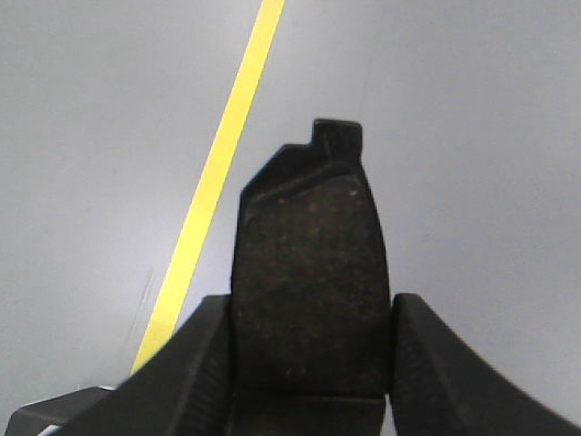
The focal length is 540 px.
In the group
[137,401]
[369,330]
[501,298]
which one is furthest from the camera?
[501,298]

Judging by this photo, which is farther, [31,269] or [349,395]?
[31,269]

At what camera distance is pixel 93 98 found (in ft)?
3.360

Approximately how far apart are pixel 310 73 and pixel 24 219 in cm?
59.3

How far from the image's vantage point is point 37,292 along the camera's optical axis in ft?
3.250

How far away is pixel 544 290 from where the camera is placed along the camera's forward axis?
0.973 m

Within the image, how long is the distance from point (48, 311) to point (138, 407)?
0.978 meters

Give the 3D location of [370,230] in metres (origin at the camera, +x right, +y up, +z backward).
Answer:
(0.017, -0.003, -0.117)

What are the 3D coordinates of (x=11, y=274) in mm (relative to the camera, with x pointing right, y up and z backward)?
(-500, -100, -1007)

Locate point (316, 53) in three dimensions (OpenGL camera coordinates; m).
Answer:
(0.050, 0.312, -1.015)

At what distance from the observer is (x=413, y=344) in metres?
0.103

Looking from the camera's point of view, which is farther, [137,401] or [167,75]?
[167,75]

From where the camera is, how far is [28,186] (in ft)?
3.368

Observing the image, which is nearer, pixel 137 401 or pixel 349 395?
pixel 137 401

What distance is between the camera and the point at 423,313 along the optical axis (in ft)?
0.368

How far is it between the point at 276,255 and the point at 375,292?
0.023 m

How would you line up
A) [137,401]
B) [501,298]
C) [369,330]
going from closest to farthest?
1. [137,401]
2. [369,330]
3. [501,298]

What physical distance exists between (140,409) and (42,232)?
1.017 meters

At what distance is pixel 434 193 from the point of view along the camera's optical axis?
3.323ft

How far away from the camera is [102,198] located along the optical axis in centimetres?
101.5

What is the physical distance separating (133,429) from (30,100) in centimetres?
108.8

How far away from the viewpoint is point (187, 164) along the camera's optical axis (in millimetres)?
1026

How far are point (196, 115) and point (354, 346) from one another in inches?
38.51
